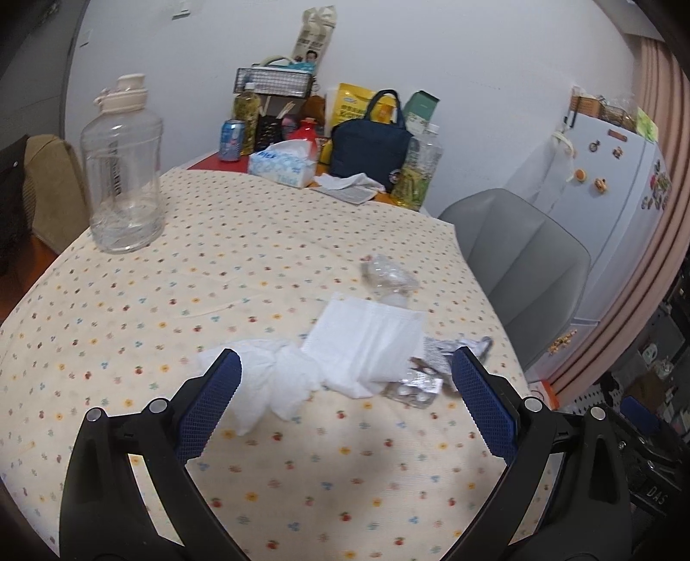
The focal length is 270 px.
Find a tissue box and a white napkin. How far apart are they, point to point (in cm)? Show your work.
Tissue box: pixel (281, 164), depth ≈ 52.5 cm
White napkin: pixel (362, 343), depth ≈ 22.0 cm
Difference in the image plane ≈ 33.4 cm
Depth difference = 52.5 - 22.0 = 30.5 cm
Straight-line distance = √(difference in the image plane² + depth difference²) = √(33.4² + 30.5²) = 45.2 cm
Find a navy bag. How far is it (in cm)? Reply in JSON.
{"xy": [367, 146], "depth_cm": 63.8}
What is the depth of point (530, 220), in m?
0.600
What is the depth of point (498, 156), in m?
0.953
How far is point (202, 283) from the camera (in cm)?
26.6
